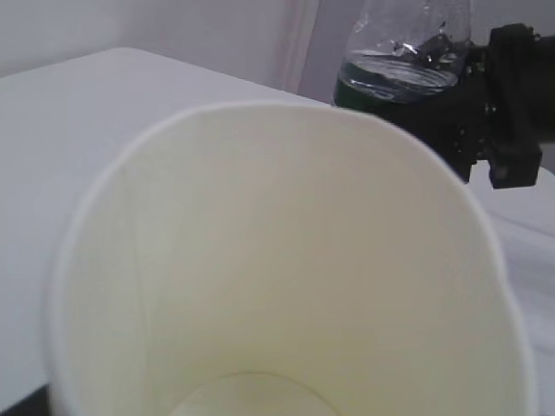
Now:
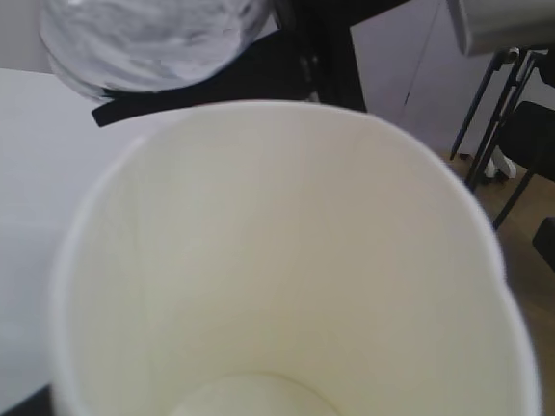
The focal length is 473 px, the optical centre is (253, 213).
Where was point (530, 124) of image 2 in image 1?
out of view
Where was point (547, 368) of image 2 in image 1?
out of view
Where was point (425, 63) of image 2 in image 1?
out of view
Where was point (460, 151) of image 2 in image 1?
out of view
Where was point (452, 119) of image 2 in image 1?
out of view
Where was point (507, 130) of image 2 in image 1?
out of view
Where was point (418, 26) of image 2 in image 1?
out of view
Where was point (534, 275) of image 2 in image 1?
out of view
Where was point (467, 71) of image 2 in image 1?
out of view
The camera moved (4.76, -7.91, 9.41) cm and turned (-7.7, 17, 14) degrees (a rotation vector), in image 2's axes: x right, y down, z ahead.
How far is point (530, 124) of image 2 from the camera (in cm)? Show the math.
Match in image 1: out of view, so can't triangulate
Depth by eye ≈ 131.5 cm
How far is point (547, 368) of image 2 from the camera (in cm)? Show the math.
Match in image 1: out of view, so can't triangulate
Depth by eye ≈ 118.2 cm
